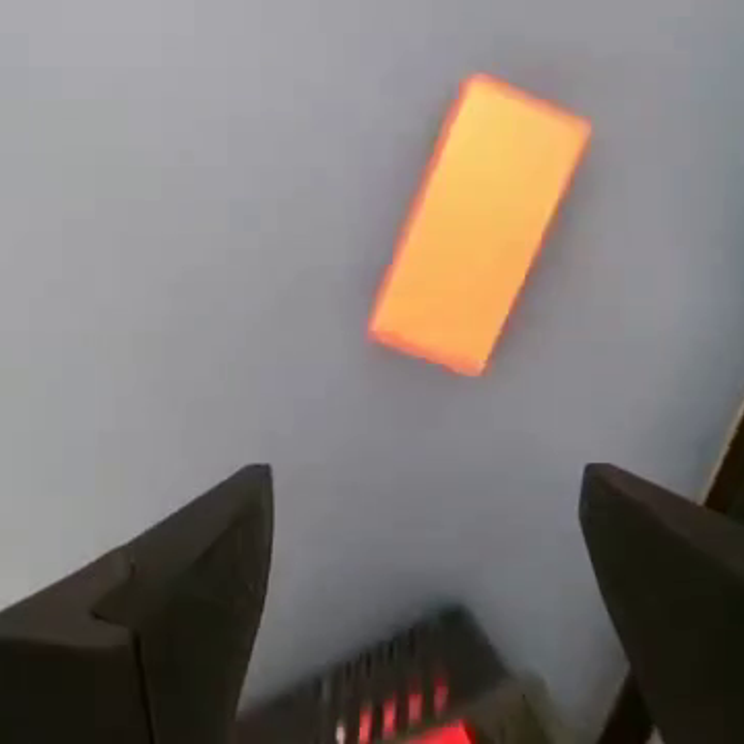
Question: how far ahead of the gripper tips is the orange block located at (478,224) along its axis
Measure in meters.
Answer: 0.059 meters

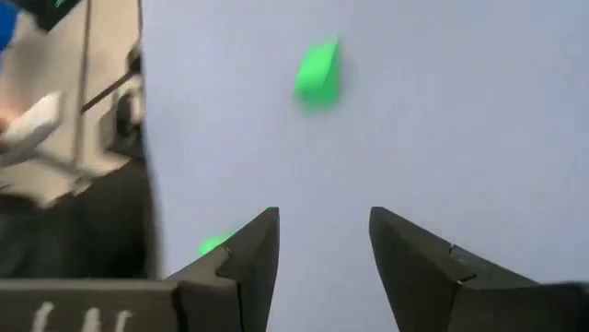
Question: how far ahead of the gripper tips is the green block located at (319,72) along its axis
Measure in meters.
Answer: 0.162 meters

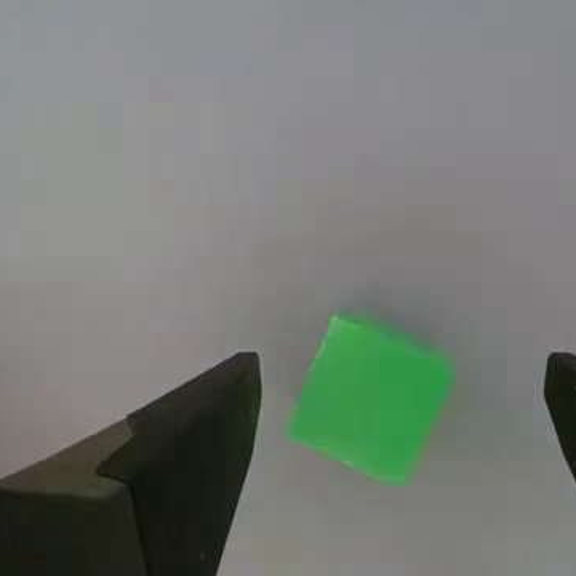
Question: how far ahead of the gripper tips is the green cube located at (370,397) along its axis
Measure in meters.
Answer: 0.007 meters

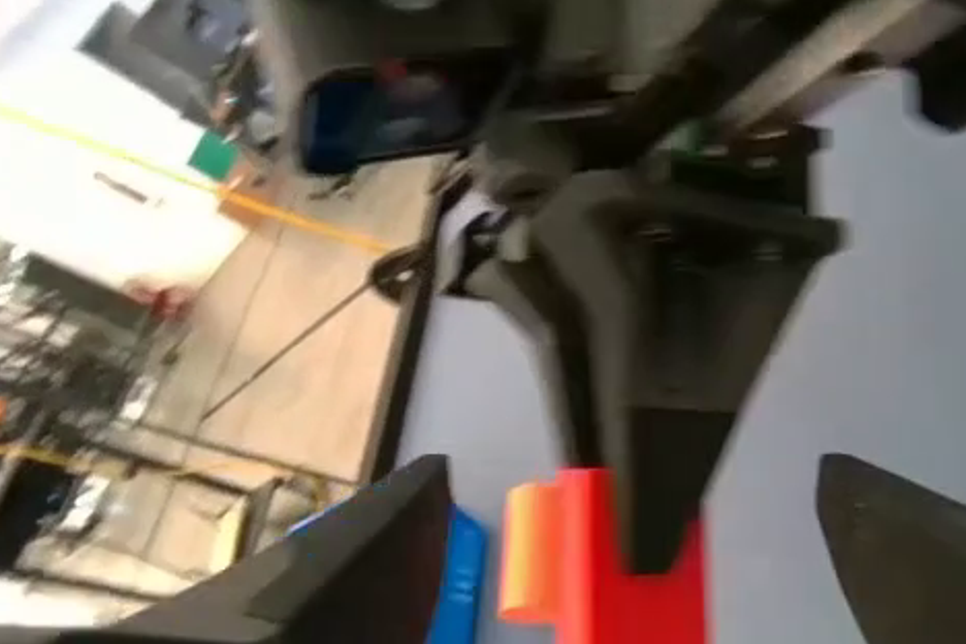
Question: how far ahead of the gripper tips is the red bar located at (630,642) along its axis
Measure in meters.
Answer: 0.020 meters

